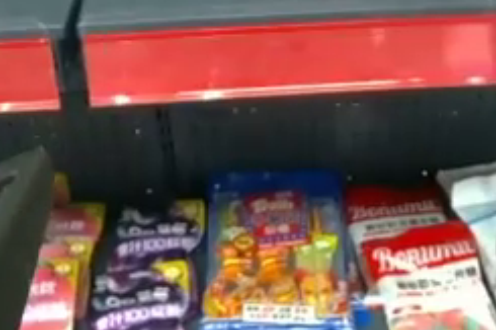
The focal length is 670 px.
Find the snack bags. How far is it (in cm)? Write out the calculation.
Pixel: (266, 241)
Edge pixels: (209, 257), (345, 257)
Apparent span = 345 - 209 = 136 px
True span ≈ 14.8 cm
Distance = focal length * true span / apparent span = 670 * 14.8 / 136 = 72.9 cm
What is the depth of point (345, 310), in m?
0.686
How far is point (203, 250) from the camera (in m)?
0.768
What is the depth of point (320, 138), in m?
0.822
